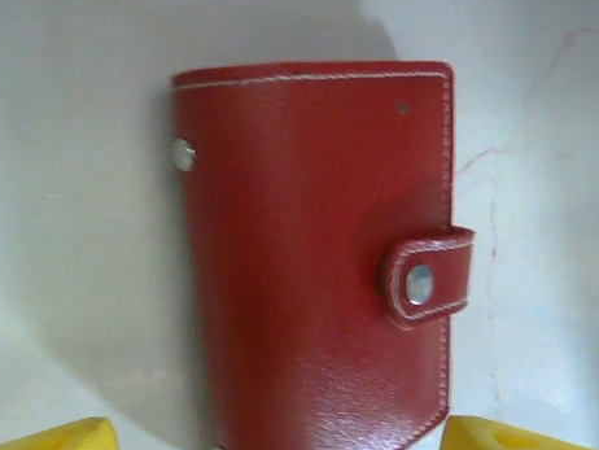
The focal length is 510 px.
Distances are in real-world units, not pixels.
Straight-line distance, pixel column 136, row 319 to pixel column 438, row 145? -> 0.086 m.
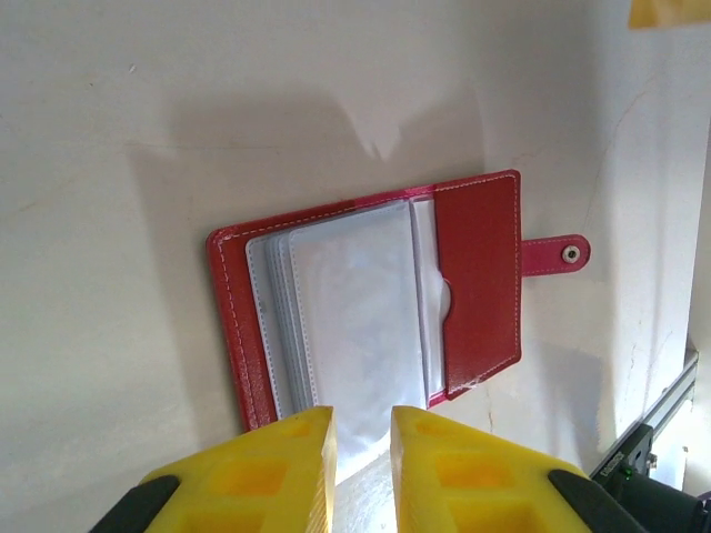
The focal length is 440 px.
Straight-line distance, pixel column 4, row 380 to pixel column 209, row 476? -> 0.071 m.
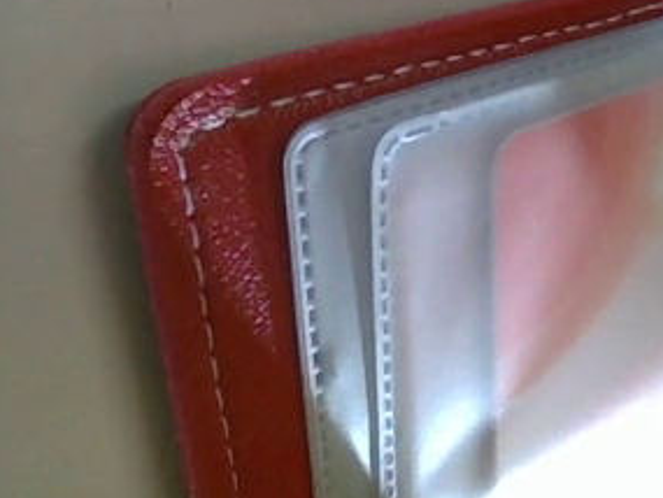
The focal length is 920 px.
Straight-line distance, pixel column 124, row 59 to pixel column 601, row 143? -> 0.047 m.
